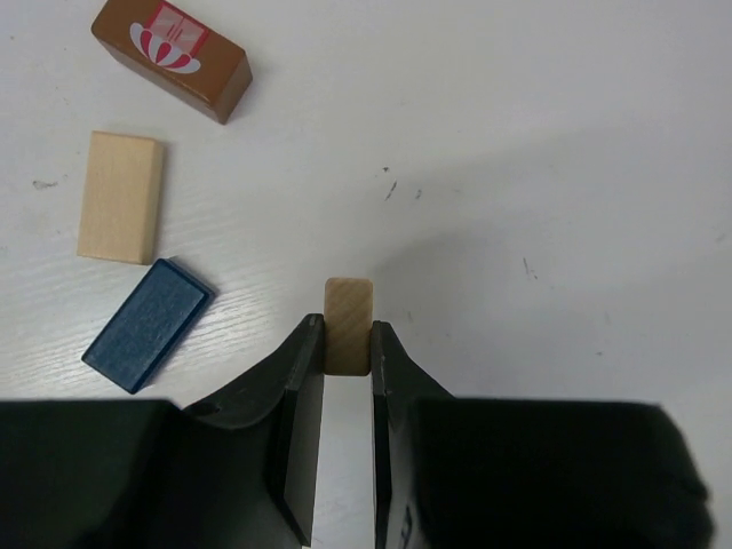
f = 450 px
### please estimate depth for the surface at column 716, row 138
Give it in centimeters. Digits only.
25.9

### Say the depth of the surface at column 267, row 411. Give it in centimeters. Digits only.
7.2

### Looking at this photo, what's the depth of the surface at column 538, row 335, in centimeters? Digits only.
24.6

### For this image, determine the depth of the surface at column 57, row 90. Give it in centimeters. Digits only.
21.6

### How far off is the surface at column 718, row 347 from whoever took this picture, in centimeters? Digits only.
25.9

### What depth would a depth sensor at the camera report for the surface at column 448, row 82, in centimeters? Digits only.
23.9

